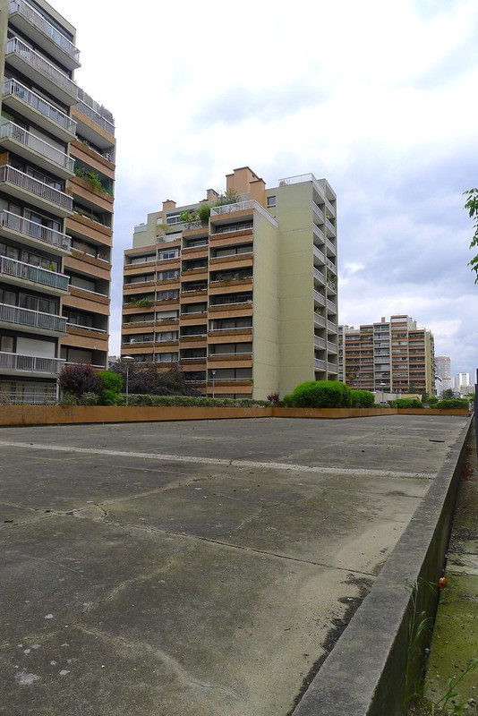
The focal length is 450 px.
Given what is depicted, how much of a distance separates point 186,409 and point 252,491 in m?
20.2

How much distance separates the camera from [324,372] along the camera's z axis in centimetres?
5466

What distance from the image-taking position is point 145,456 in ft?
25.7

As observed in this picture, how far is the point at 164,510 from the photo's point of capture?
4.03 meters

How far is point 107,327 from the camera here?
35.7 metres

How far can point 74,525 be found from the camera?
3512 millimetres

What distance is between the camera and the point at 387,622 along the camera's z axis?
1.87 m

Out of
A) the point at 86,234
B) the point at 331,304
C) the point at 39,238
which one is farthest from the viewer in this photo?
the point at 331,304

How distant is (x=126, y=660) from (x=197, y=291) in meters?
53.5

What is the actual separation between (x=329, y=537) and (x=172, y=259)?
5787 centimetres

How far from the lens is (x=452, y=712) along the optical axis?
176 cm

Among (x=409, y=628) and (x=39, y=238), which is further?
(x=39, y=238)

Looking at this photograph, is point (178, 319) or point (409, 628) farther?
point (178, 319)

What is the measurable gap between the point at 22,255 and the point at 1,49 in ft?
36.8

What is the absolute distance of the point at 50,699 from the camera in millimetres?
1526

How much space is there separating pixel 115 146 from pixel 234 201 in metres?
19.8

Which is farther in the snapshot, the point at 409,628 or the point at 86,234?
the point at 86,234

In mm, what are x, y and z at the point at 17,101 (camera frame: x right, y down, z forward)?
(-12359, -14306, 25047)

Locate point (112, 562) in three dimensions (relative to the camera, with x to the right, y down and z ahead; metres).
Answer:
(-0.78, 1.25, 2.75)

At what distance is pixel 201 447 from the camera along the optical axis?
9430mm

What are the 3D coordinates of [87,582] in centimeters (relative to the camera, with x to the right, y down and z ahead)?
(-83, 123, 246)

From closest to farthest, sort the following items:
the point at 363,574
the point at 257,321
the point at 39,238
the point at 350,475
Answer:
the point at 363,574
the point at 350,475
the point at 39,238
the point at 257,321

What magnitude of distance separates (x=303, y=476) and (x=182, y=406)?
1941 centimetres
